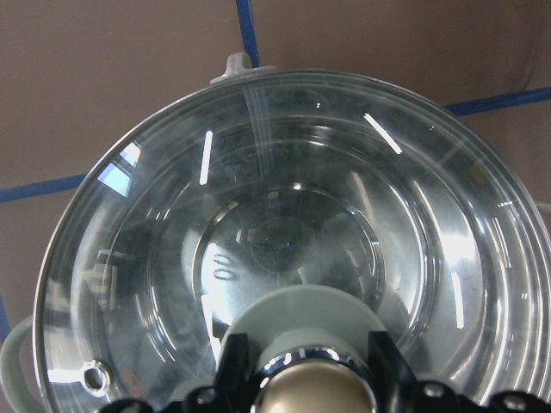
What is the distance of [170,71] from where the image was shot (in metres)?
0.30

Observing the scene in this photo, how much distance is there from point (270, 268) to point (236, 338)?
126 mm

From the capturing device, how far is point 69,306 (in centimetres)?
18.8

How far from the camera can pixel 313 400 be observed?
0.412 feet

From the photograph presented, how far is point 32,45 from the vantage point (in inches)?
11.59

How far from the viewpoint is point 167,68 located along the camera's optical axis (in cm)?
29.9

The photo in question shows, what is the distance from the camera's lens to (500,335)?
7.89 inches

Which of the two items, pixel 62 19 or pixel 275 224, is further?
pixel 62 19

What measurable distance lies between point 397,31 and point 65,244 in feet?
0.87

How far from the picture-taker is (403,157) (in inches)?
8.44

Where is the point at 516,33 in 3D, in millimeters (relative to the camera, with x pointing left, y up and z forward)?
(-181, 131, 302)

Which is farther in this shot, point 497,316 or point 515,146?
point 515,146

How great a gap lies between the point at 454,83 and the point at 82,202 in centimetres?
27.3

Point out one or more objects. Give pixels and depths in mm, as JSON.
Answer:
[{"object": "beige knob", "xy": [313, 391], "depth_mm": 127}]

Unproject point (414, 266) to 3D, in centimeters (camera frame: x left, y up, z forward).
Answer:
(-8.7, -4.1, 26.0)

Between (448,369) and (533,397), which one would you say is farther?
(448,369)

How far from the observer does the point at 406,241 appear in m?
0.26

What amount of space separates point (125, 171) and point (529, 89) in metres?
0.30
